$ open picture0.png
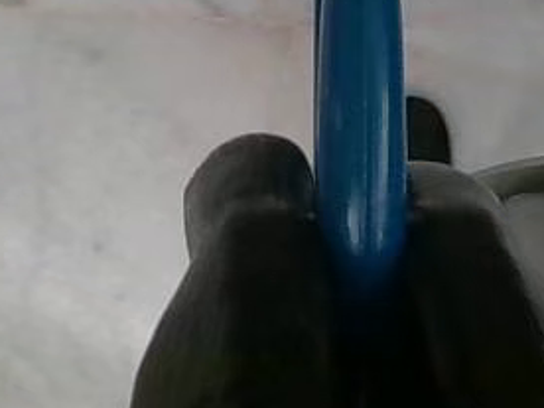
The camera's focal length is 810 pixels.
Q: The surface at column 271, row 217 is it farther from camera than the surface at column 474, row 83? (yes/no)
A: No.
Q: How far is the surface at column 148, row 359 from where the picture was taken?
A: 2.8in.
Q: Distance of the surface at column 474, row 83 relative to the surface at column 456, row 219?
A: 23.5in.
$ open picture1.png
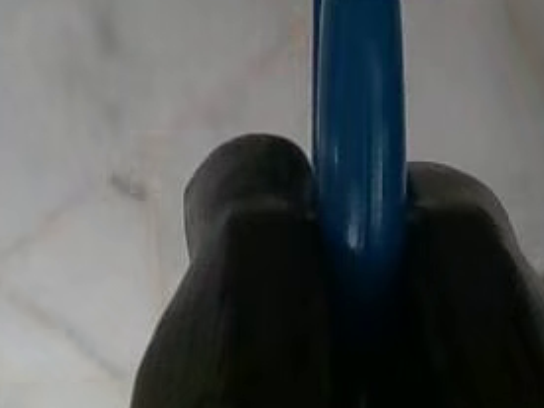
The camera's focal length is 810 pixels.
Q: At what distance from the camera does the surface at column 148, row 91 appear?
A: 26.5in.
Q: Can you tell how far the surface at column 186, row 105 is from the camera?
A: 26.4in.
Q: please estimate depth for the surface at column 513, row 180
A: 25.3in.
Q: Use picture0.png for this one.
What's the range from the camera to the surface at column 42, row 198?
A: 27.2in.
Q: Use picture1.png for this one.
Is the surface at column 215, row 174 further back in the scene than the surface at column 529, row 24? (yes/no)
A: No.
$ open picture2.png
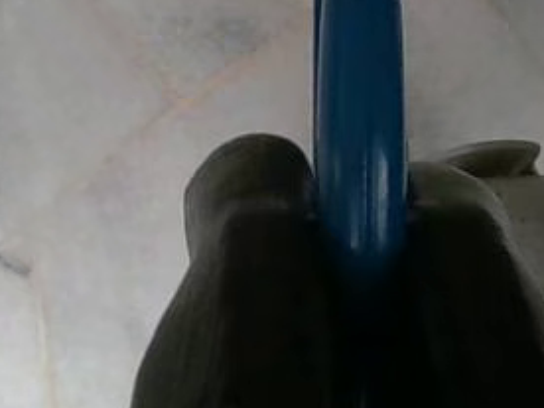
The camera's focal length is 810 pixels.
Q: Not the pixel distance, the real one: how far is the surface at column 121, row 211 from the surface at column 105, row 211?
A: 0.5in.
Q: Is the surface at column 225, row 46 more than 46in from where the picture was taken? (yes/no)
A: No.
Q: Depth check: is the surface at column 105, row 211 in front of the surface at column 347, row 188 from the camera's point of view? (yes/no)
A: No.
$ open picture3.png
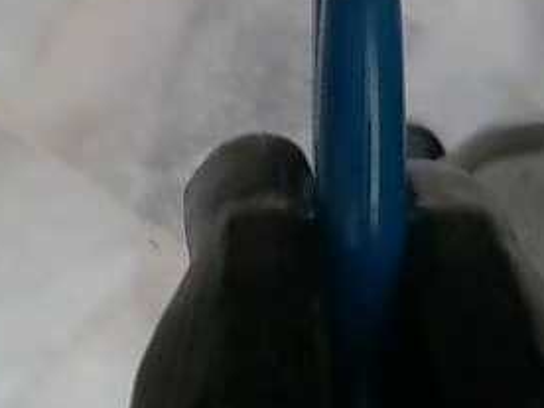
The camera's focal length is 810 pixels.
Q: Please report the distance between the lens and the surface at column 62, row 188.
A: 25.1in.
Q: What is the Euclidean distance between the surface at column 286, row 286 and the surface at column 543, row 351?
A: 0.8in.
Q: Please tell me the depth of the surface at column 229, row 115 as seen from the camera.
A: 24.7in.
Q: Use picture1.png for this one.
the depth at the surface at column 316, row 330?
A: 2.6in.
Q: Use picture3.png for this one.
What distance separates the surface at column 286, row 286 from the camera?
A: 2.7in.
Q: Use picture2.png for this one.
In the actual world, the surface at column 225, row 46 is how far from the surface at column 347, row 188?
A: 22.6in.
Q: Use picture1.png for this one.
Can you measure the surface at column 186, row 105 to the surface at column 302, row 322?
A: 24.2in.
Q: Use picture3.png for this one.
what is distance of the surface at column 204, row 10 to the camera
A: 24.2in.
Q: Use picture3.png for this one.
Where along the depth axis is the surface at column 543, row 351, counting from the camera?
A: 2.6in.
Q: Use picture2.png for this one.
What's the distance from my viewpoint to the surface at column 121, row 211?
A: 26.0in.
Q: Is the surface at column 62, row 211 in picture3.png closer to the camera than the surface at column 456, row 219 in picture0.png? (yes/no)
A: No.
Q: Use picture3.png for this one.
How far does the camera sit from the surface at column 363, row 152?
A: 2.9in.
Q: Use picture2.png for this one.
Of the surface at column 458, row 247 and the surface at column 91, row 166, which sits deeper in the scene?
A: The surface at column 91, row 166.
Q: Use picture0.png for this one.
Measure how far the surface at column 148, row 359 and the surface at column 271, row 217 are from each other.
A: 0.7in.
